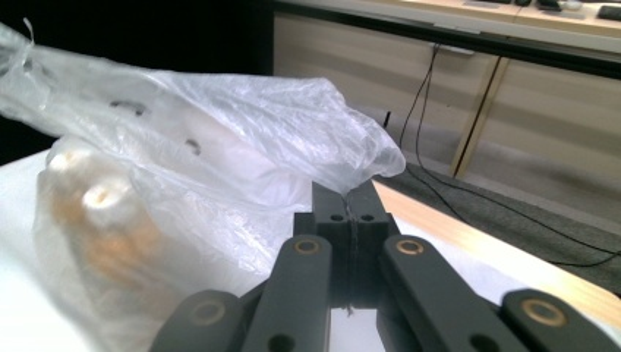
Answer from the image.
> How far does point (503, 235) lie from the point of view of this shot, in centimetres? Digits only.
132
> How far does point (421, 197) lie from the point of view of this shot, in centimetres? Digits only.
150
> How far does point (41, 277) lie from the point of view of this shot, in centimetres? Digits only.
35
